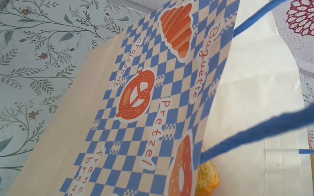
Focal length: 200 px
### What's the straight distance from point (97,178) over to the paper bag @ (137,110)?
roughly 2.4 inches

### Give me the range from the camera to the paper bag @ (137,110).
Close to 7.3 inches.

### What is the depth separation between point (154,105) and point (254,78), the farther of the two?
Roughly 3.1 inches.

